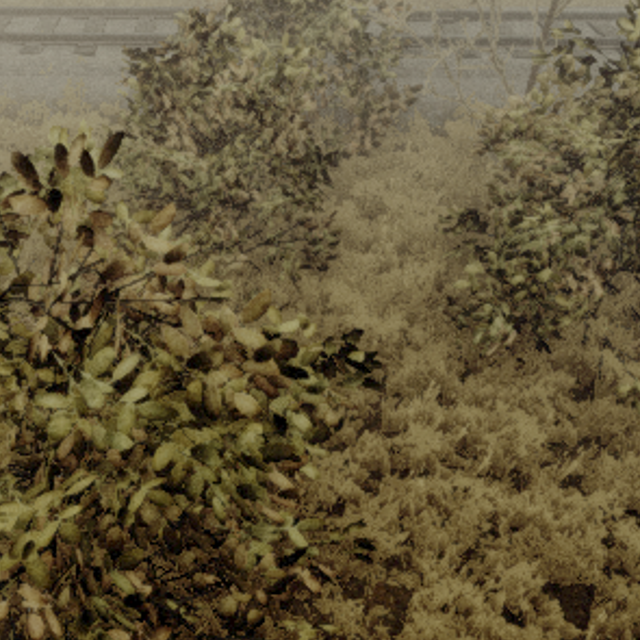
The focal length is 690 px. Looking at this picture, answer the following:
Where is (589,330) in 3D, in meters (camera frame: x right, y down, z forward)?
(2.83, 0.17, 7.94)

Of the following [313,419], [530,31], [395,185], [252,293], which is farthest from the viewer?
[530,31]

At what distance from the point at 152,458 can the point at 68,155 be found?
1355 mm

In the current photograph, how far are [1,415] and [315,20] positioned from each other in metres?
7.73

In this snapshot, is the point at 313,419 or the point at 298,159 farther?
the point at 298,159

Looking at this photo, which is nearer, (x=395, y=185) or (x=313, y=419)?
(x=313, y=419)

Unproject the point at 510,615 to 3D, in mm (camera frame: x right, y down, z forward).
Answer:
(1556, 2476, 5784)

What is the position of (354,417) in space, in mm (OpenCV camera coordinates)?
(327, 1062, 7366)

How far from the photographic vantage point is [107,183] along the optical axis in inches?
124

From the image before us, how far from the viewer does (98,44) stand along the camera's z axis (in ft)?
43.6

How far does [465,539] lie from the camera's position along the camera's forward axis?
6197 mm

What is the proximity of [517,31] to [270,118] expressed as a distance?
1018 cm

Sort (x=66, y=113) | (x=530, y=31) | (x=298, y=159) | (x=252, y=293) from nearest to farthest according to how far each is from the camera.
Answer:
1. (x=298, y=159)
2. (x=252, y=293)
3. (x=66, y=113)
4. (x=530, y=31)

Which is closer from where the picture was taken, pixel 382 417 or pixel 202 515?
pixel 202 515

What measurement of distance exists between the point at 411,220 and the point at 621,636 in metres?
5.66

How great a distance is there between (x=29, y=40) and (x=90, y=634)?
12701 millimetres

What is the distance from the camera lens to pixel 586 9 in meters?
17.4

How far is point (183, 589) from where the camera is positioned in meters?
5.06

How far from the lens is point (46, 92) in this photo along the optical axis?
12.1 m

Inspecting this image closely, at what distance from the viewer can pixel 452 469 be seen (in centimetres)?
688

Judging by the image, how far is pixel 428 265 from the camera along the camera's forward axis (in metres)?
8.66

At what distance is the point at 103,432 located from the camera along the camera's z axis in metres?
2.60

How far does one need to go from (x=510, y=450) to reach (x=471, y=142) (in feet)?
20.4
